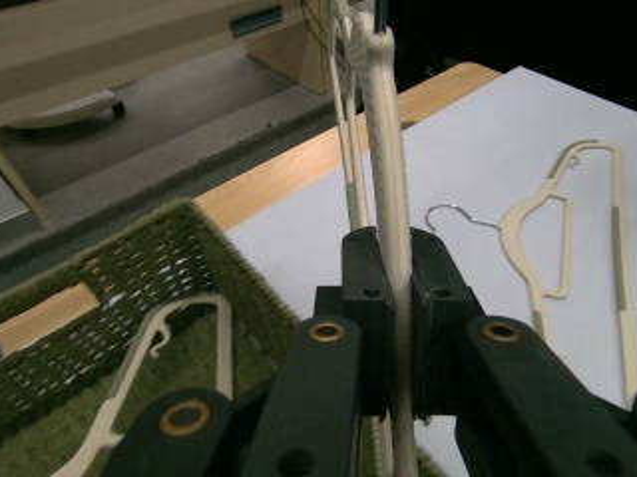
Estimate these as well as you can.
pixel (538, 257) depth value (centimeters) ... 43
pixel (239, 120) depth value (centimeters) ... 177
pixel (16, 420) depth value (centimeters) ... 34
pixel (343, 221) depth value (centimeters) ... 48
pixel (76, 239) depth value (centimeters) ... 135
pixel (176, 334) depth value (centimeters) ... 38
